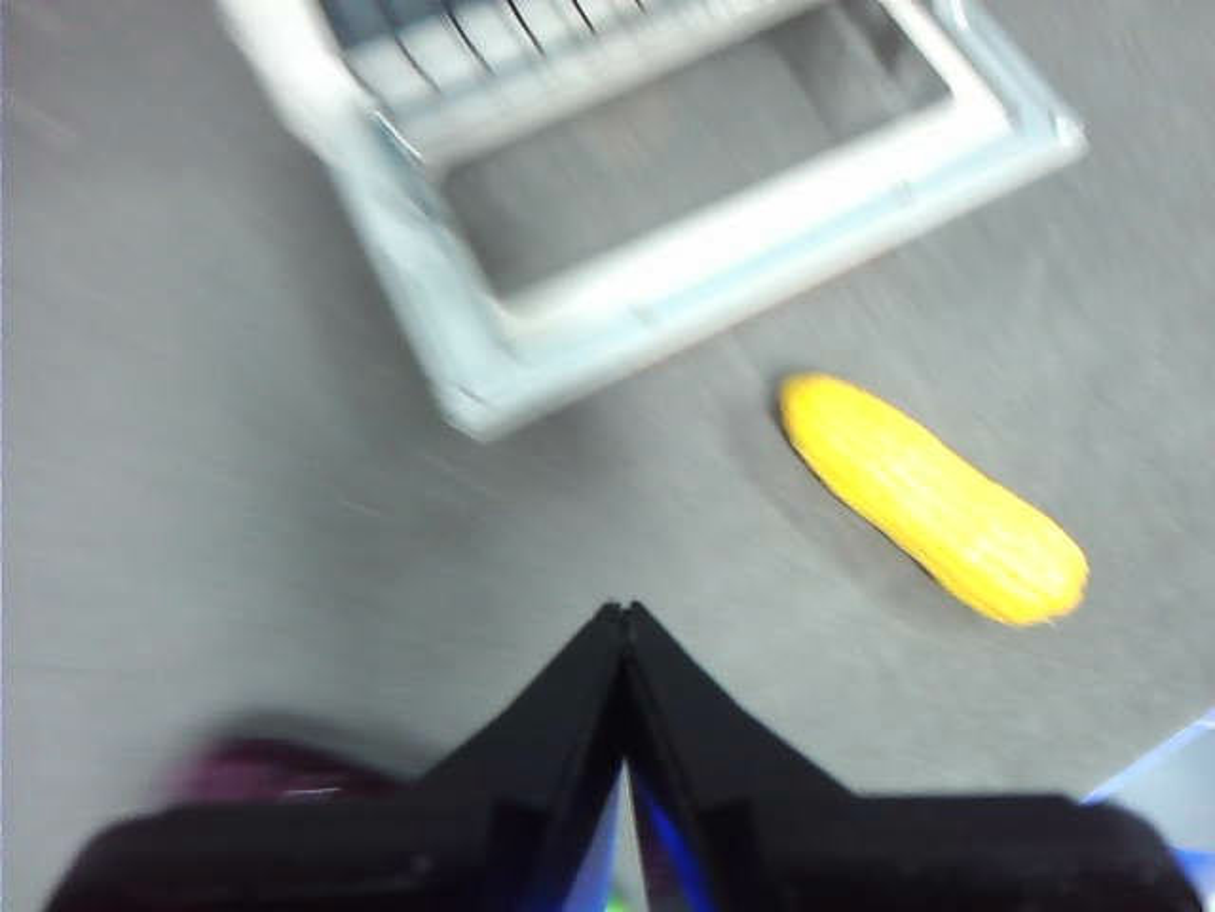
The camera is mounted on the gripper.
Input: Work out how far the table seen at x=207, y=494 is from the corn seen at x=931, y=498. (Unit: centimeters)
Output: 29.1 cm
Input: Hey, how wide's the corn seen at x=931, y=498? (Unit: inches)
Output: 1.6 in
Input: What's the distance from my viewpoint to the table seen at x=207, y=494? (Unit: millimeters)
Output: 360 mm
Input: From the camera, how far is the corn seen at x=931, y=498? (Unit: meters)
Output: 0.327 m
